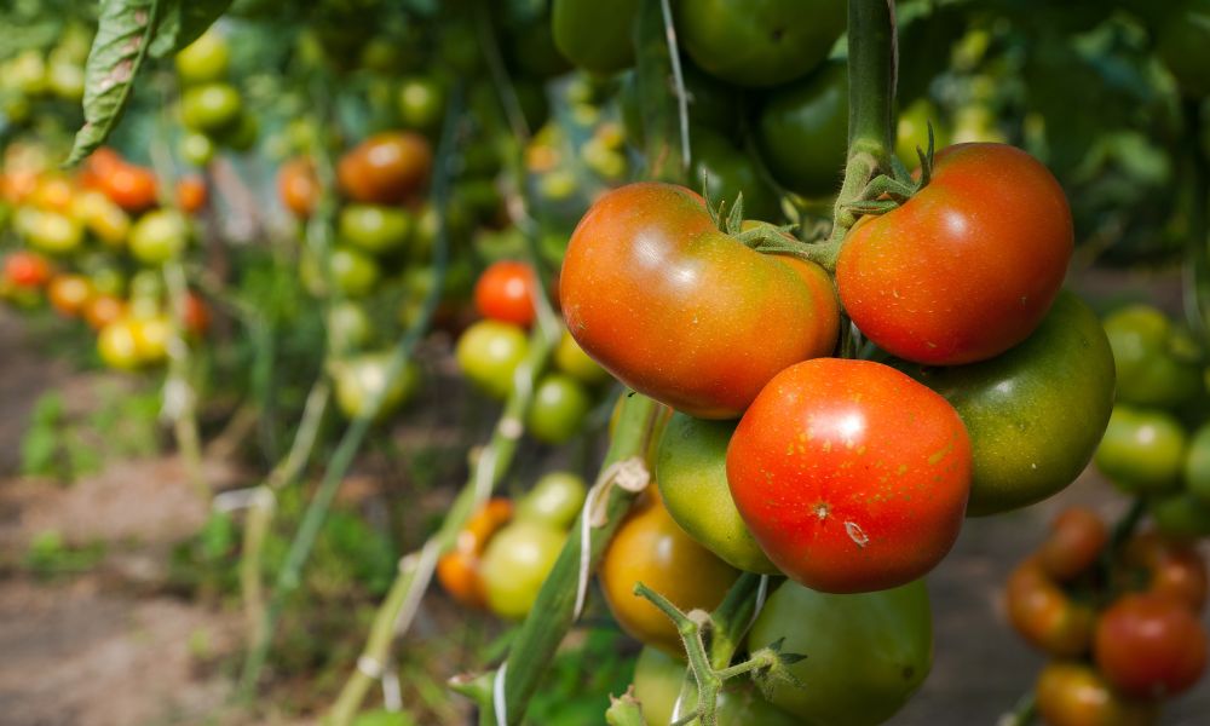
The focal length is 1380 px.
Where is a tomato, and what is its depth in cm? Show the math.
Location: (687, 301)
Edges: (569, 251), (823, 355)
Apparent span = √((823 - 569)² + (355 - 251)²) = 274 px
Real span ≈ 7.5 cm
Depth = focal length · real span / apparent span = 1380 · 7.5 / 274 = 37.8 cm
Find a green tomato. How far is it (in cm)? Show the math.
Location: (1032, 408)
Edges: (969, 512), (1090, 311)
Apparent span = √((1090 - 969)² + (512 - 311)²) = 235 px
Real span ≈ 6.6 cm
Depth = focal length · real span / apparent span = 1380 · 6.6 / 235 = 38.8 cm
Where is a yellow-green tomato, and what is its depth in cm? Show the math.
Location: (706, 490)
Edges: (673, 414), (741, 569)
Apparent span = √((741 - 673)² + (569 - 414)²) = 169 px
Real span ≈ 5.0 cm
Depth = focal length · real span / apparent span = 1380 · 5.0 / 169 = 40.8 cm
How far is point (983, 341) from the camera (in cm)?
37.2
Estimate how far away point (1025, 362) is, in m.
0.388
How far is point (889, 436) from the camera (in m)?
0.354
